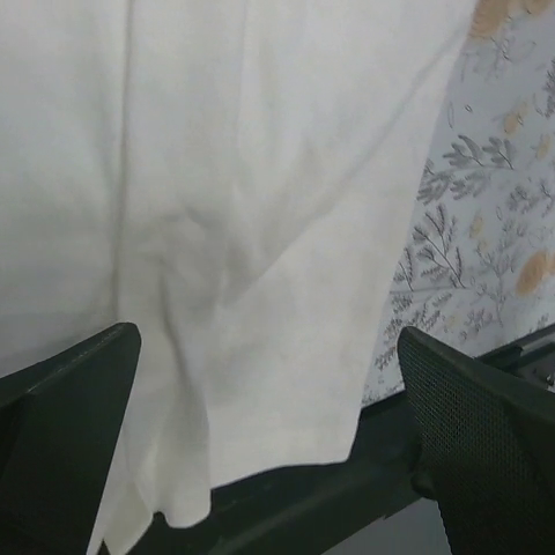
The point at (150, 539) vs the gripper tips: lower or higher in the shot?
In the shot, the point at (150, 539) appears lower than the gripper tips.
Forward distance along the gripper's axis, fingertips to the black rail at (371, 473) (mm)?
Approx. 23 mm.
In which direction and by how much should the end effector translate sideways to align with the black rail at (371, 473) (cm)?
Approximately 7.8 cm right.
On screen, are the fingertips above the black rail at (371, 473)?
Yes.
